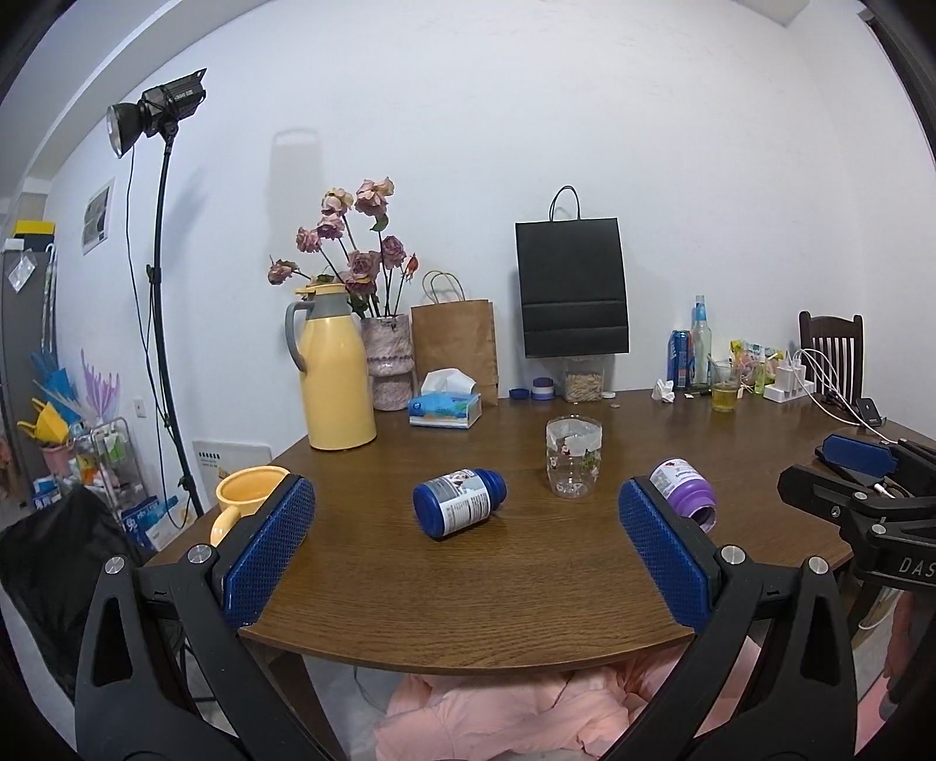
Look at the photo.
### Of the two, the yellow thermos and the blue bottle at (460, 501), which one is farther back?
the yellow thermos

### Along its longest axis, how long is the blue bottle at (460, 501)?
about 10.5 cm

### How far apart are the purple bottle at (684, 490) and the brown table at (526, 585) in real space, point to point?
about 18.5 cm

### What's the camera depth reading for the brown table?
about 28.4 cm

